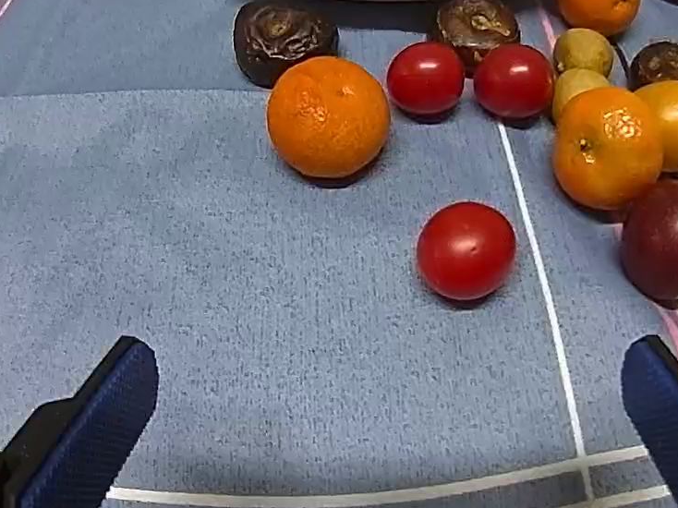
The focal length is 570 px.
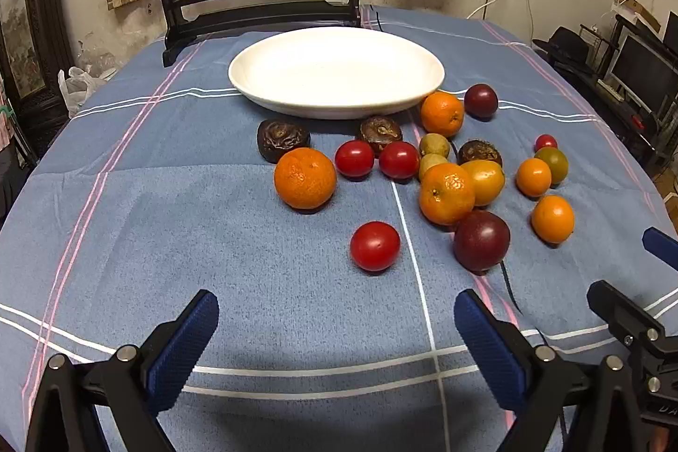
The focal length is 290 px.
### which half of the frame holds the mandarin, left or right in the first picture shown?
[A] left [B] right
B

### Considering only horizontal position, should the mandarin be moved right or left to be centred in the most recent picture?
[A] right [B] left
B

